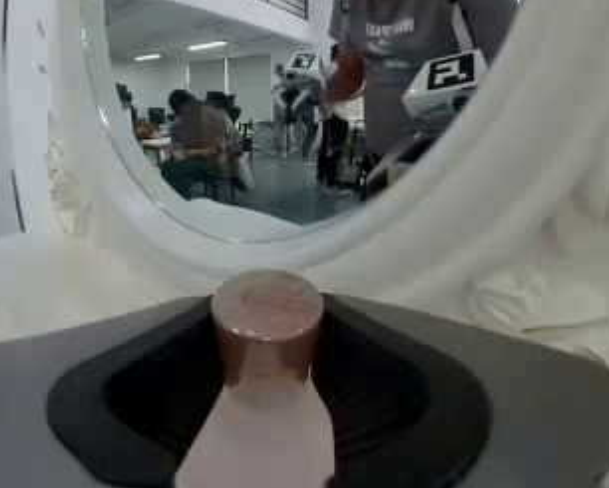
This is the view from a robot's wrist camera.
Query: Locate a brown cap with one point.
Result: (267, 321)
